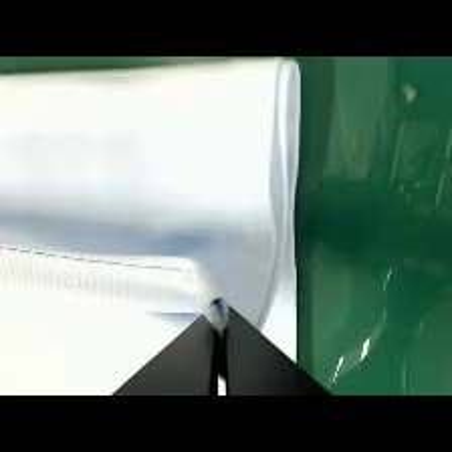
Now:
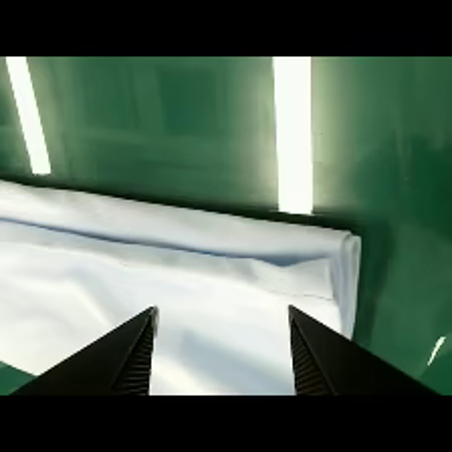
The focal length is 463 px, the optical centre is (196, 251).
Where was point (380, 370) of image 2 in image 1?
on the gripper
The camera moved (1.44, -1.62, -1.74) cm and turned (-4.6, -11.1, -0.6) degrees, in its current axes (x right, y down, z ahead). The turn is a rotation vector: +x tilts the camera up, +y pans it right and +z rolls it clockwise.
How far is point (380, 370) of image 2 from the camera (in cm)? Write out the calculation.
In image 1: it moves with the camera, so can't triangulate
Estimated depth ≈ 11.5 cm
